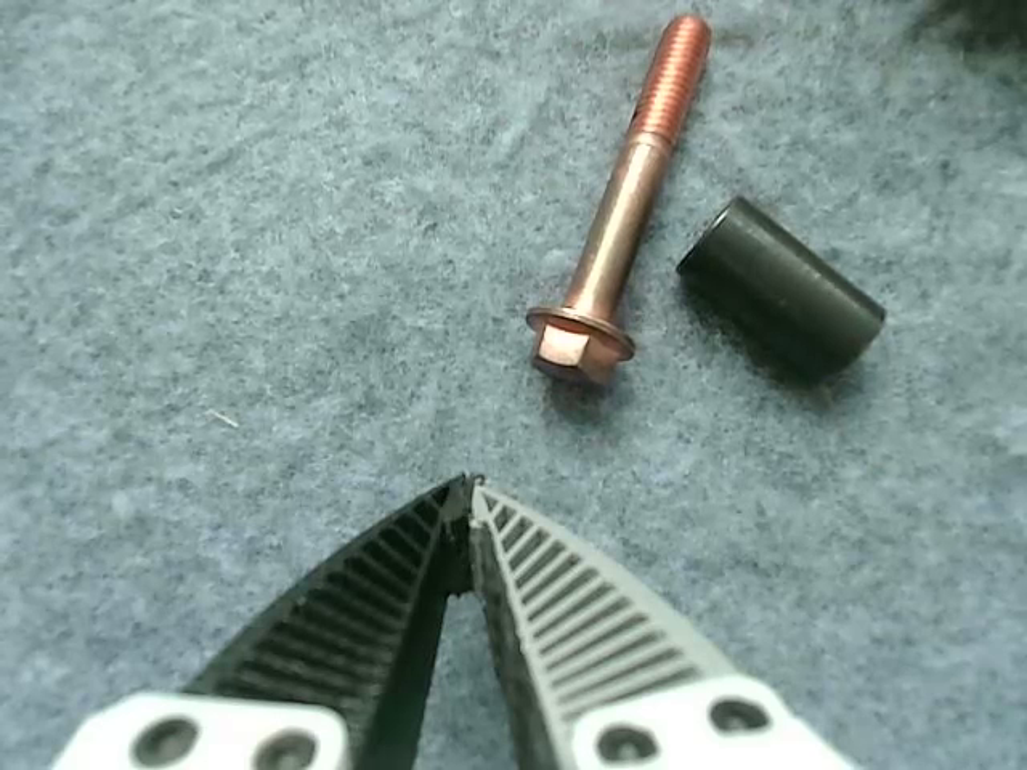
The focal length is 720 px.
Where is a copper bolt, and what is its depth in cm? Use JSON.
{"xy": [620, 226], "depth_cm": 13.4}
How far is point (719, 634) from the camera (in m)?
0.135
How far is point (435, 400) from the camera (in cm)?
14.0
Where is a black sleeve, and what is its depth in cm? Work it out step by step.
Position in the image: (783, 289)
Opposite edges: (703, 233), (859, 357)
Span in pixels = sqrt((859 - 703)**2 + (357 - 233)**2) = 199 px
Real span ~ 3.4 cm
Depth = focal length * real span / span in pixels = 720 * 3.4 / 199 = 12.3 cm
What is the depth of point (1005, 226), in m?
0.143
